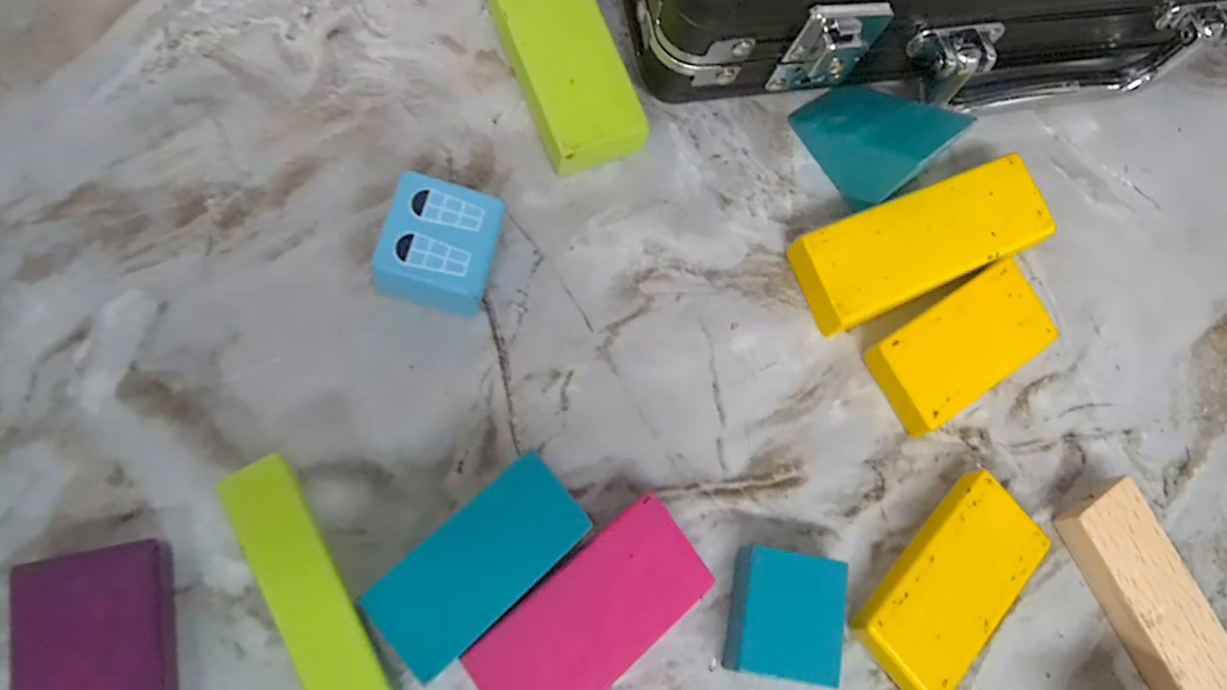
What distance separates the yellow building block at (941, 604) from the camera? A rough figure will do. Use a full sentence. The camera depth at the yellow building block at (941, 604) is 10 inches.
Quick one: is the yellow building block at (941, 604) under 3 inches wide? Yes.
